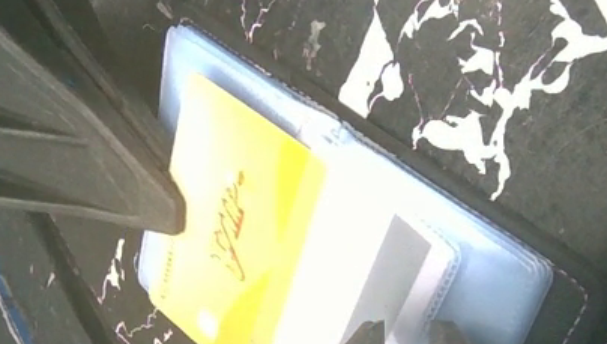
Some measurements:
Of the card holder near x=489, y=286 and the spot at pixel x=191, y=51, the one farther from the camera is the spot at pixel x=191, y=51.
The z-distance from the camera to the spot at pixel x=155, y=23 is 9.3 in.
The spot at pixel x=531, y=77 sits 5.1 in from the camera.
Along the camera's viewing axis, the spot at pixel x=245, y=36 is 7.8 in out.
